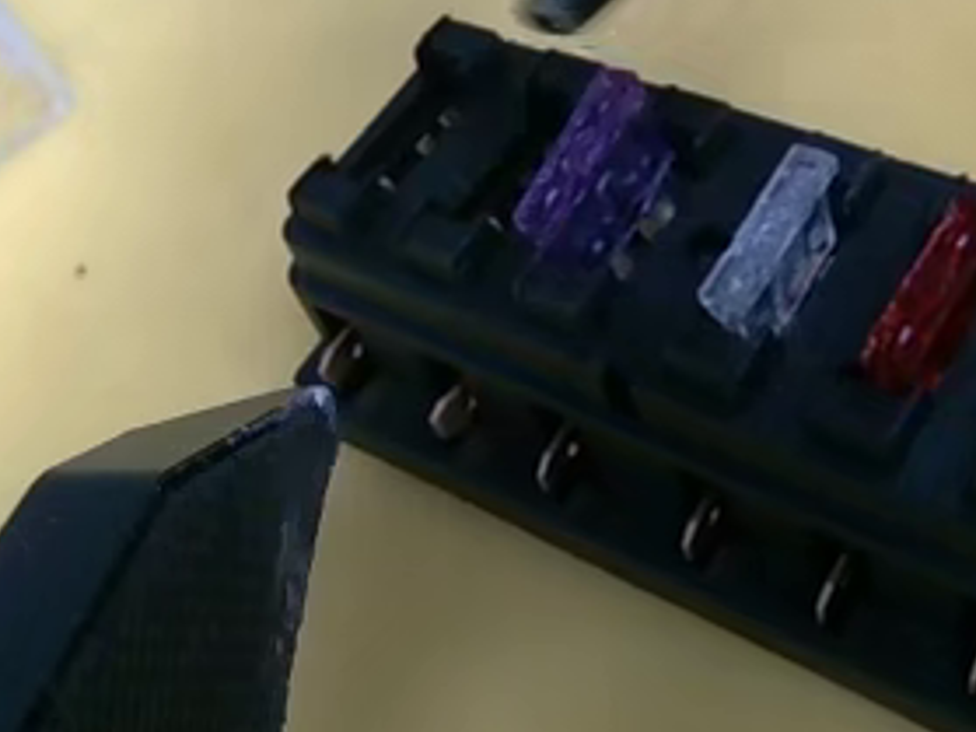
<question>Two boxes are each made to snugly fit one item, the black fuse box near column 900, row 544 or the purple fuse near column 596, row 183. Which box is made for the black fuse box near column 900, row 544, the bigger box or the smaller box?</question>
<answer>the bigger box</answer>
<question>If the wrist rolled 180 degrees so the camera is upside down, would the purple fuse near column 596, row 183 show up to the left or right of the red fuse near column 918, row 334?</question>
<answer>right</answer>
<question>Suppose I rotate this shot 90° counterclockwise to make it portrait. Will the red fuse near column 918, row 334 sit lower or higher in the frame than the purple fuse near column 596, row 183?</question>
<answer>higher</answer>
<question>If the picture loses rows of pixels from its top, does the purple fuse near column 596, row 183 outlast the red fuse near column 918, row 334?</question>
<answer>no</answer>
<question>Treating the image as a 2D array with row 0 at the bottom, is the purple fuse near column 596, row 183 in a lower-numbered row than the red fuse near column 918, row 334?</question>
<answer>no</answer>
